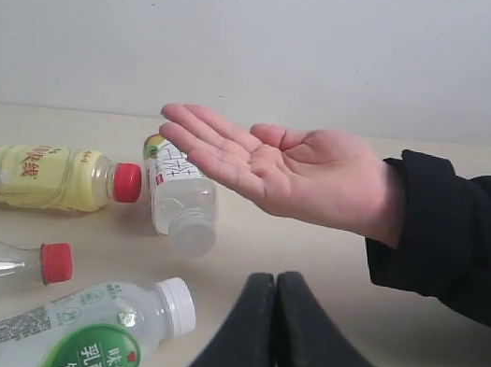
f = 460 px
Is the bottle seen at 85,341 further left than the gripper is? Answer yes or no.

yes

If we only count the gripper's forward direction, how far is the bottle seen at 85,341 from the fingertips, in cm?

12.4 cm.

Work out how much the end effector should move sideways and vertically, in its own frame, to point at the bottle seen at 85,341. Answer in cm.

Left by 10.9 cm / down by 11.2 cm.

